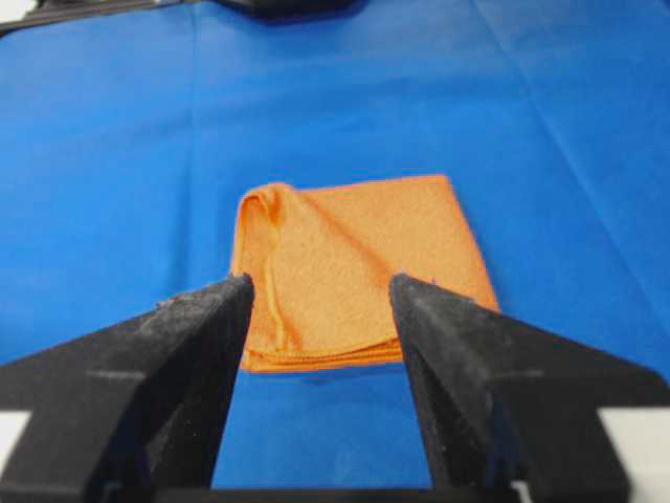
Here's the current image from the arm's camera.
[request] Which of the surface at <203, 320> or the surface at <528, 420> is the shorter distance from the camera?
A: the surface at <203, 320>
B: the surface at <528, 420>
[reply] B: the surface at <528, 420>
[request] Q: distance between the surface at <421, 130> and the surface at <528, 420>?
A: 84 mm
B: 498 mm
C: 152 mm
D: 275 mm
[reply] B: 498 mm
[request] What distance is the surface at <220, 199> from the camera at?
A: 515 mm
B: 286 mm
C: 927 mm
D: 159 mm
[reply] A: 515 mm
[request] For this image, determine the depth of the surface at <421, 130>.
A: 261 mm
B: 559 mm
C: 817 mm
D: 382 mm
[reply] B: 559 mm
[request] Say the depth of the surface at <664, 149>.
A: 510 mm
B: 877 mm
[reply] A: 510 mm
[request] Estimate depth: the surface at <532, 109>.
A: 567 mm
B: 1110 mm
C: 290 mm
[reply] A: 567 mm
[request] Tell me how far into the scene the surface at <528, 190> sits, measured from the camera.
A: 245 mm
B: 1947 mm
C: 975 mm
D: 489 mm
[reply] D: 489 mm
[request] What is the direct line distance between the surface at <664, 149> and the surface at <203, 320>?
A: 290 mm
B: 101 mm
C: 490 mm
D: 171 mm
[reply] C: 490 mm
